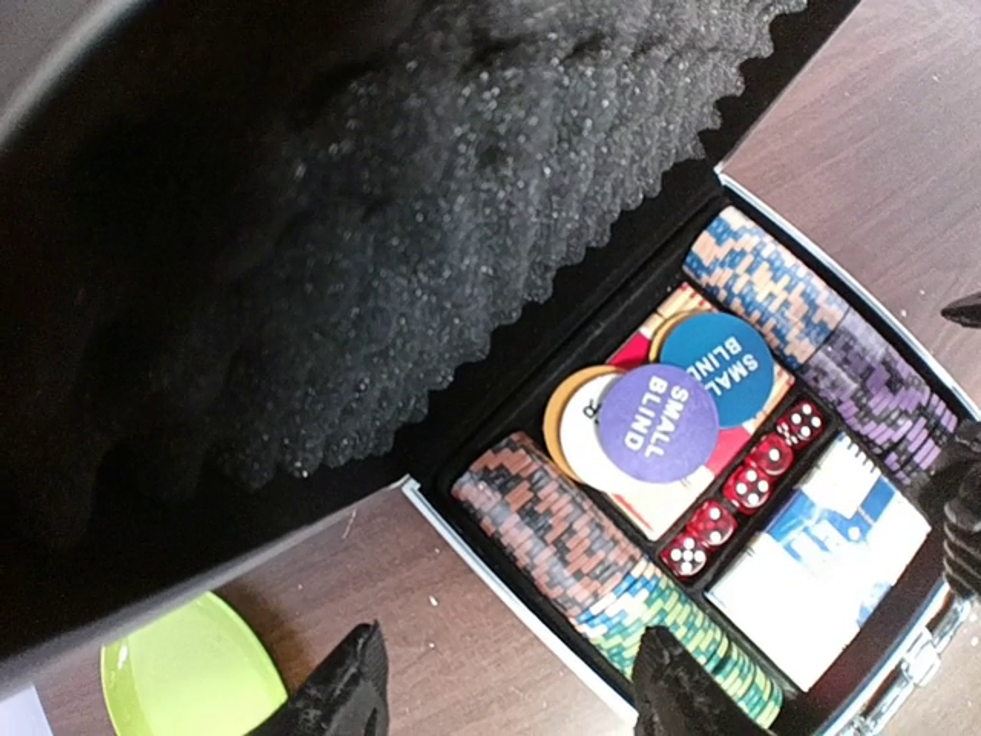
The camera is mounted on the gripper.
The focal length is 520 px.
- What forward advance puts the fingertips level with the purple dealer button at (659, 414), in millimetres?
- 106 mm.
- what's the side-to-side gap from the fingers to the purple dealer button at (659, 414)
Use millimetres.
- 57 mm to the right.
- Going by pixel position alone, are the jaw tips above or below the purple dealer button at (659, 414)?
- Below.
